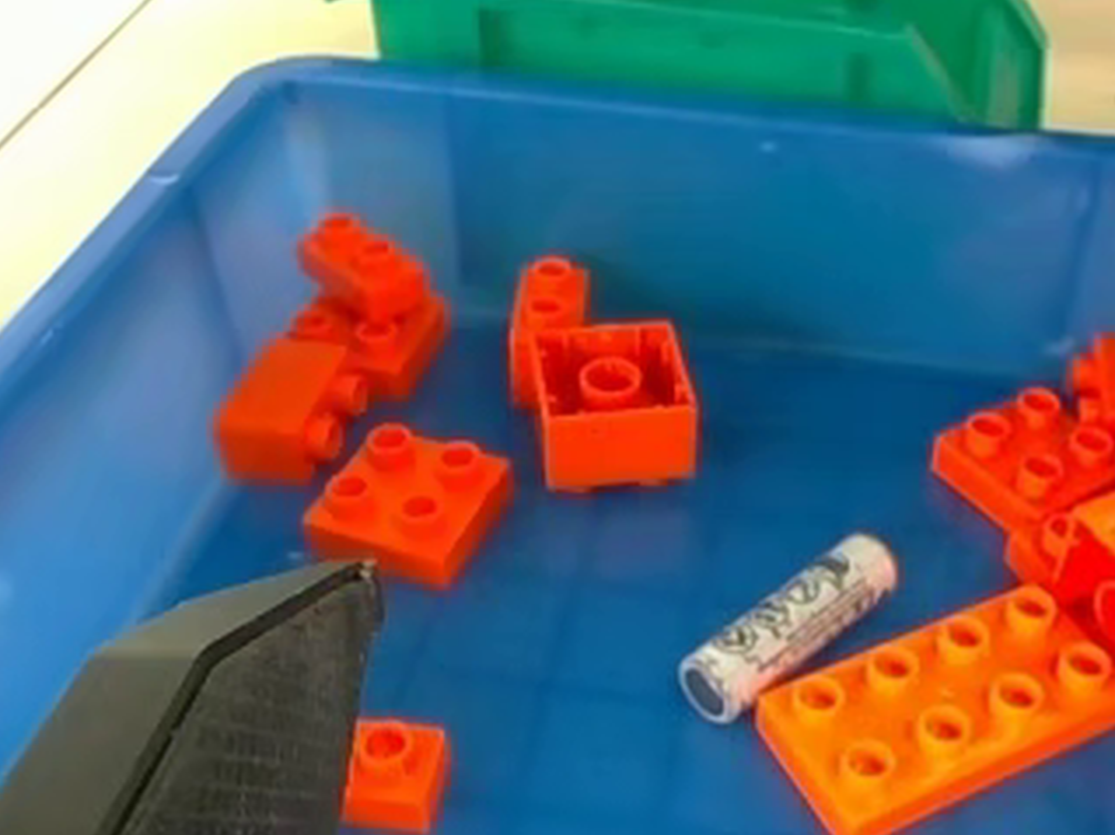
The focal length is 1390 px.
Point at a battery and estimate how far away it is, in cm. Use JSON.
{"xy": [749, 655], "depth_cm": 23.6}
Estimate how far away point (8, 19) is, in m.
0.474
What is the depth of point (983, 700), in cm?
23.3
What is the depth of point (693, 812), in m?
0.227
